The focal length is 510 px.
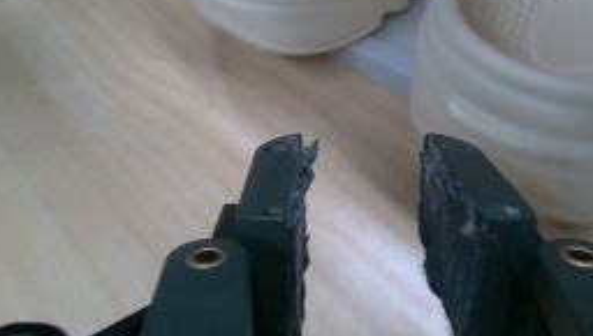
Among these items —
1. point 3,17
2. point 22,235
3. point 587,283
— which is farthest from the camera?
point 3,17

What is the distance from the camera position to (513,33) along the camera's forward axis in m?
0.14

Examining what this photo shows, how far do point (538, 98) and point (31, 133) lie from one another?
20.1cm

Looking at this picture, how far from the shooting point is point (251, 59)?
0.713 feet

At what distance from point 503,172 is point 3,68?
23.2 cm

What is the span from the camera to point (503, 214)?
7.4 centimetres

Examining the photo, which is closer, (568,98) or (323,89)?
(568,98)

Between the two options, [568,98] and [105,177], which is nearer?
[568,98]

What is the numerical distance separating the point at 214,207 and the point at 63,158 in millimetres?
72

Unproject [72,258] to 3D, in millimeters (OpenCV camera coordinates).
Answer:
(-80, 32, 185)

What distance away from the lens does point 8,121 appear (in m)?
0.23

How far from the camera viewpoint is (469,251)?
79 mm

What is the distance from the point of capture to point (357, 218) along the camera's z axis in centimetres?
17.1

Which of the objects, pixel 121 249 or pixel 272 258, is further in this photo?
pixel 121 249

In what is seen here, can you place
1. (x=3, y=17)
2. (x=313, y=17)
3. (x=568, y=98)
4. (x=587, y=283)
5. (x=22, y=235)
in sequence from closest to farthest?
(x=587, y=283), (x=568, y=98), (x=313, y=17), (x=22, y=235), (x=3, y=17)

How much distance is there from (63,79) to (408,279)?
0.581 feet

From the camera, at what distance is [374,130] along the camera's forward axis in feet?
0.61

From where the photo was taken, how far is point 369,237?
16.7 centimetres

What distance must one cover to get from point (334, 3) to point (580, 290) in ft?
0.44

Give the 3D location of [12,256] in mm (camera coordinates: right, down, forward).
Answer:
(-104, 32, 191)

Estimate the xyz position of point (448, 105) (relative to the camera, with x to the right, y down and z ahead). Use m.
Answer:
(0.039, -0.016, 0.127)

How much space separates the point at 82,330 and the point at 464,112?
0.457ft

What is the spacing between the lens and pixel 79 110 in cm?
22.2
